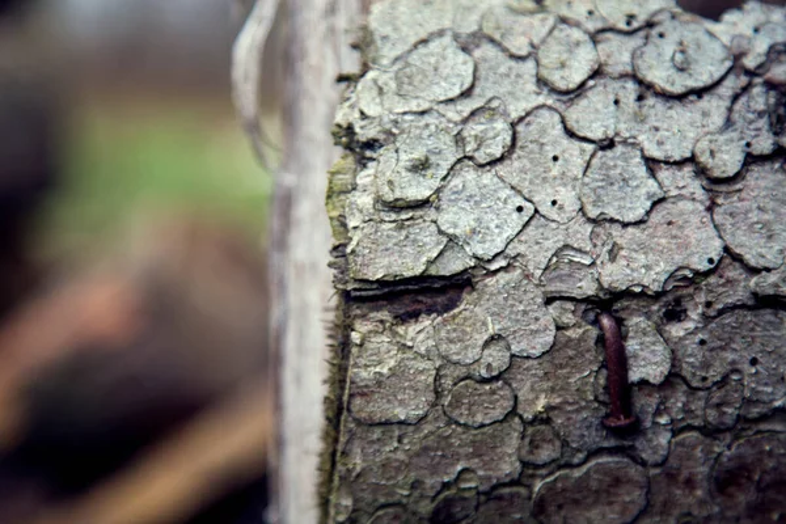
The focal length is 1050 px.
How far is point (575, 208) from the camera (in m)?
0.257
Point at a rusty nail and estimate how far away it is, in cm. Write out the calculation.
Pixel: (616, 375)
Opposite edges: (608, 313), (622, 429)
Apparent size = sqrt((622 - 608)**2 + (429 - 313)**2) = 117 px
Actual size ~ 2.8 cm
Distance from the camera = focal length * actual size / apparent size = 1050 * 2.8 / 117 = 25.1 cm
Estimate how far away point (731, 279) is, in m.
0.256
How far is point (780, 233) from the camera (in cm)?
25.6
